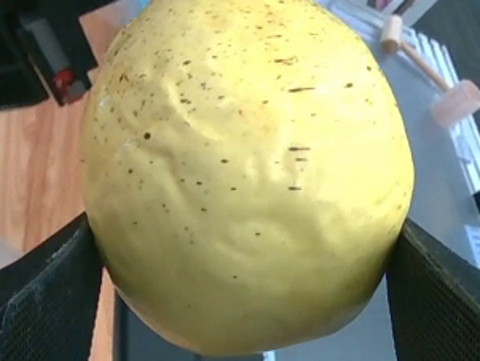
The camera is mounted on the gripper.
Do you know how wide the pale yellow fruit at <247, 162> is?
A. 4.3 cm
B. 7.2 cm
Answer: B
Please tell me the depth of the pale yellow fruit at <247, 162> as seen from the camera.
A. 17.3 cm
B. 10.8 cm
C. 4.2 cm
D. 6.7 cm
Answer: B
